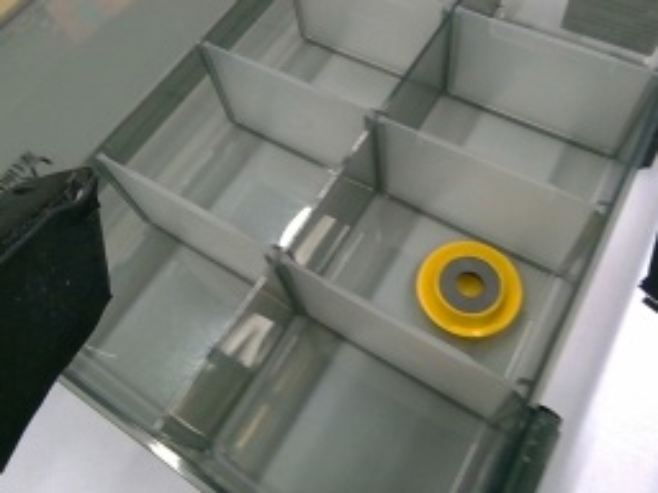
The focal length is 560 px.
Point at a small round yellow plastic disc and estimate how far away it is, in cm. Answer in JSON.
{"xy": [469, 291], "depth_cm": 16.5}
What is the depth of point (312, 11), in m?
0.21
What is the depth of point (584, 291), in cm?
12.6
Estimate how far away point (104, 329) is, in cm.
17.4
